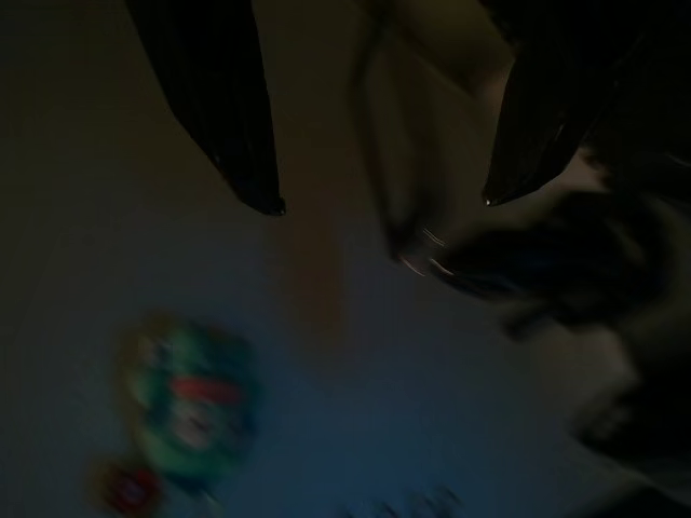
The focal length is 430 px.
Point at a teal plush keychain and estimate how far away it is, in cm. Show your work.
Location: (192, 383)
Edges: (170, 480), (213, 333)
Size in pixels = √((213 − 170)² + (480 − 333)²) = 153 px
Real size ≈ 8.9 cm
Depth = focal length × real size / size in pixels = 430 × 8.9 / 153 = 25.0 cm
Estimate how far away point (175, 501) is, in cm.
24.8
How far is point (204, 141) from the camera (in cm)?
8.2
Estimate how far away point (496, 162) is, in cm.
11.0
